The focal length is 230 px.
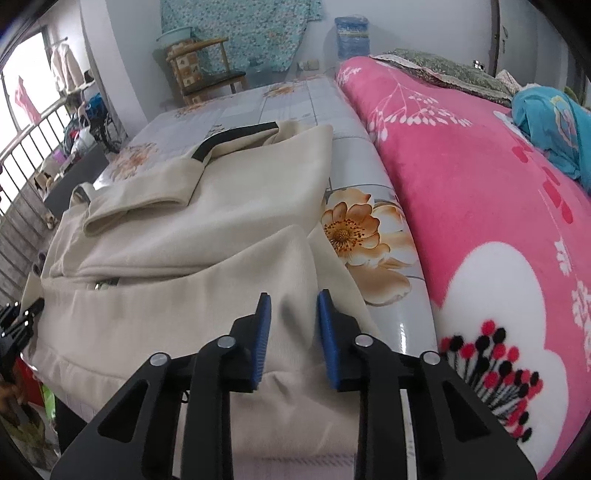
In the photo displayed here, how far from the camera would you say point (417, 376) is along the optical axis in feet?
0.201

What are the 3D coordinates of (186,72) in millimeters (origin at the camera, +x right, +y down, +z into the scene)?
(-833, -1343, 1253)

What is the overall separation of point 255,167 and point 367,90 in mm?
319

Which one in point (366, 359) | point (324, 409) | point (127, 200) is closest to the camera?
point (366, 359)

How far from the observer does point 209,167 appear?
24.0 cm

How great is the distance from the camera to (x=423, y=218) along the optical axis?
17.3 cm

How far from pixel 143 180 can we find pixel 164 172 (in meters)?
0.035

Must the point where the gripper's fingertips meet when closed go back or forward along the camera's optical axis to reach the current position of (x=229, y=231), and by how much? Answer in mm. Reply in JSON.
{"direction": "forward", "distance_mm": 37}

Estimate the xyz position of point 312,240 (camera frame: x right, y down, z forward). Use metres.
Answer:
(0.013, -0.002, 0.153)

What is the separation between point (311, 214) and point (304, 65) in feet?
6.316

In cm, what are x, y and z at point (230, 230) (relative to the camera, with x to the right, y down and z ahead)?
(-4.7, -1.0, 16.6)

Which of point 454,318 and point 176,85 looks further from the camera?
point 176,85

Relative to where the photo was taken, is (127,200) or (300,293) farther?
(127,200)

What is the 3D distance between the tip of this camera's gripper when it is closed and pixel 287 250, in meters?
0.037

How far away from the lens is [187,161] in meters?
0.225

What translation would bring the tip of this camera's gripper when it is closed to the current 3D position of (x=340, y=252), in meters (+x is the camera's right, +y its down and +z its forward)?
(0.033, -0.031, 0.032)

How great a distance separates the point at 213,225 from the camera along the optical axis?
0.171 meters

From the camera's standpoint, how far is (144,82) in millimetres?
1118

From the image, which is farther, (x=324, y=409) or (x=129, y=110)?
(x=129, y=110)

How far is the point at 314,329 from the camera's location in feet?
0.369

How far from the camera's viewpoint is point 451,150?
0.196 metres

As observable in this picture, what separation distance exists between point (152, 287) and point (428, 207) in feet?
0.810

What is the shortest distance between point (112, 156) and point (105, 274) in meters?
2.113

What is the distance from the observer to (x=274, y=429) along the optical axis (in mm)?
90

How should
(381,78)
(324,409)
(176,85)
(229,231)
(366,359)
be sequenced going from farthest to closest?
(176,85)
(381,78)
(229,231)
(324,409)
(366,359)

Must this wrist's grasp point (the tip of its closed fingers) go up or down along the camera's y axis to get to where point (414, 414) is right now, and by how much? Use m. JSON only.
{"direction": "down", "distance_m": 0.021}

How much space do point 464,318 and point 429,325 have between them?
0.026m
